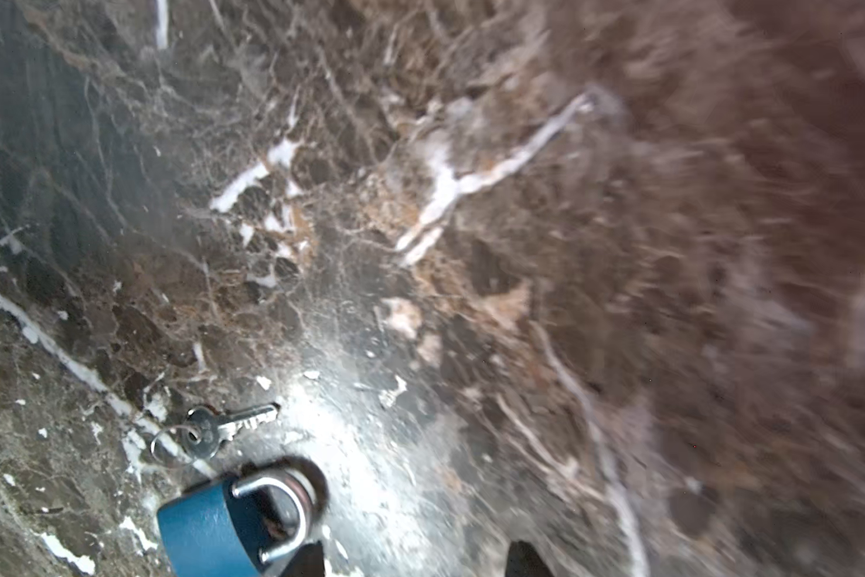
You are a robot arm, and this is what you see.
the silver key seen at column 224, row 427 left or right of hand:
Left
gap fingertips the blue padlock seen at column 218, row 534:
9 cm
the silver key seen at column 224, row 427 range from camera:
15 cm
